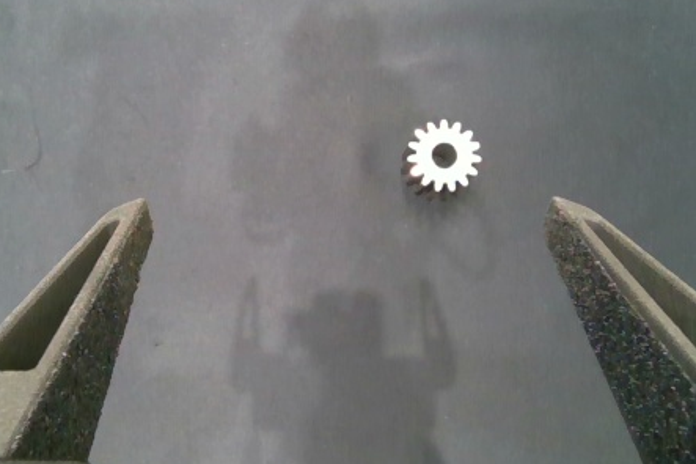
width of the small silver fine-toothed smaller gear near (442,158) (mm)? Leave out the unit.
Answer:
40
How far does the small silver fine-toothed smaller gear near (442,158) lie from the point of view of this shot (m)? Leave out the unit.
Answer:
0.30
